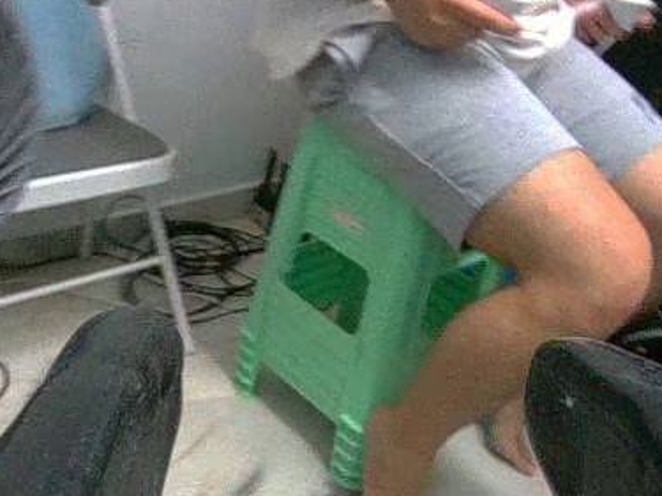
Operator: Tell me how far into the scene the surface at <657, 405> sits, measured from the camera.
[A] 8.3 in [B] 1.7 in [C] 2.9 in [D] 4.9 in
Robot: [C]
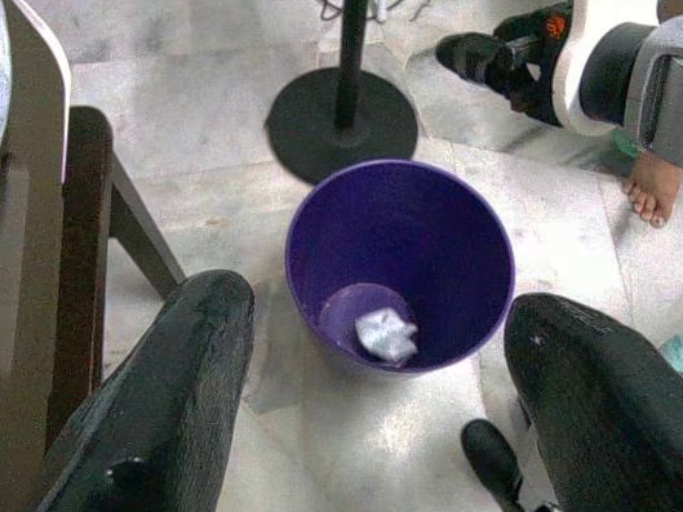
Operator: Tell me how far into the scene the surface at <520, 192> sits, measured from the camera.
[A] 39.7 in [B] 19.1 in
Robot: [A]
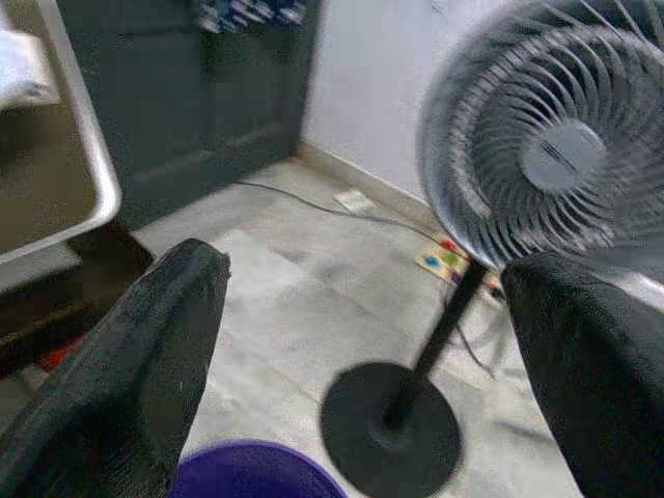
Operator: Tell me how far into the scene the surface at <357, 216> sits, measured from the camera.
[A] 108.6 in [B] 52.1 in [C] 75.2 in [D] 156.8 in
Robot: [B]
